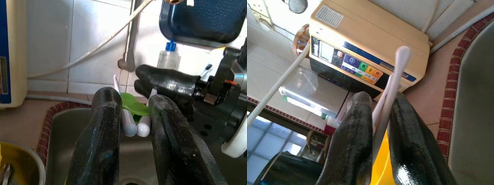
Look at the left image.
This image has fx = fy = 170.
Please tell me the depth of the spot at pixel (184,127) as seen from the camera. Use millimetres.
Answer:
67 millimetres
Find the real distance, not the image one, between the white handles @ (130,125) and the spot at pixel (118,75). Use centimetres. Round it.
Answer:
47 centimetres
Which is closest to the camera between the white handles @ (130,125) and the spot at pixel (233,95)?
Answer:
the white handles @ (130,125)
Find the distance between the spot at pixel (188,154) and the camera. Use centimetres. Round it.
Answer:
6 centimetres
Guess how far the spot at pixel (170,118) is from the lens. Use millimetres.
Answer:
73 millimetres
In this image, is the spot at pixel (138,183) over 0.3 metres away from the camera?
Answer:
yes
